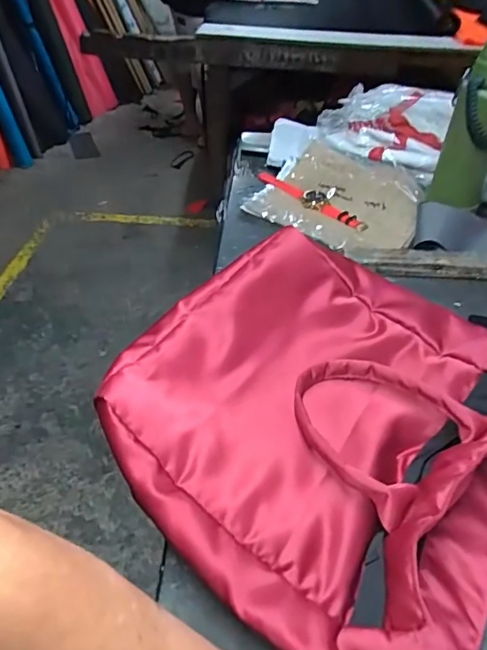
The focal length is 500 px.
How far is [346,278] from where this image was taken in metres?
0.63

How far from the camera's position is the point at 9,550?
0.817ft

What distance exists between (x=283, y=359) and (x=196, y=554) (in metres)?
0.23

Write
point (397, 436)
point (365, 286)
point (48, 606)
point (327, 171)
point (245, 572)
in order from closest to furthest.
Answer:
point (48, 606)
point (245, 572)
point (397, 436)
point (365, 286)
point (327, 171)

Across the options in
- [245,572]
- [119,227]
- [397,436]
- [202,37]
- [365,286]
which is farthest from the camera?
[119,227]

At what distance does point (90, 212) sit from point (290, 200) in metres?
2.06

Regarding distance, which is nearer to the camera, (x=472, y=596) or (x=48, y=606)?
(x=48, y=606)

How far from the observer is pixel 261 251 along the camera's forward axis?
23.15 inches

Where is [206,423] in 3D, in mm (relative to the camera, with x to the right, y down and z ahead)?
(-36, 97, 487)

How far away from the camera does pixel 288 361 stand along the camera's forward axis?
56.2 cm

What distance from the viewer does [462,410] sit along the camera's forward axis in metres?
0.50

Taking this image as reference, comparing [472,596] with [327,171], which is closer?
[472,596]

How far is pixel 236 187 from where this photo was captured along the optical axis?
1069 mm

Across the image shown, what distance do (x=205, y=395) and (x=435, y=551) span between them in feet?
0.85

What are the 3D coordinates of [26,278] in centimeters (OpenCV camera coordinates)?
(-99.4, -21.2, 226.6)

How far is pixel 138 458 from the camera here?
1.406ft

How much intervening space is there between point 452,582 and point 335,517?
0.11m

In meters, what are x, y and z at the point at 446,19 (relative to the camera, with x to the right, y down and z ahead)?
(0.981, -1.476, 2.393)

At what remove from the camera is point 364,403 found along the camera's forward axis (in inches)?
21.47

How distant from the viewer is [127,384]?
473 millimetres

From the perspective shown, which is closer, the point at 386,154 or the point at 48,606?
the point at 48,606

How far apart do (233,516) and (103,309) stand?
161.7 centimetres

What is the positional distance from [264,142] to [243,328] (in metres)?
0.76
